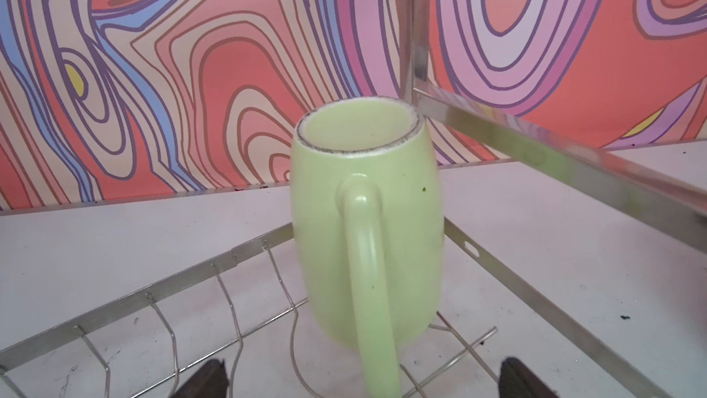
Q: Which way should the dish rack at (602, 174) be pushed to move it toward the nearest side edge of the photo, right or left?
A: right
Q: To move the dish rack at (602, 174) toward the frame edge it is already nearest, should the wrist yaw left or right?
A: left
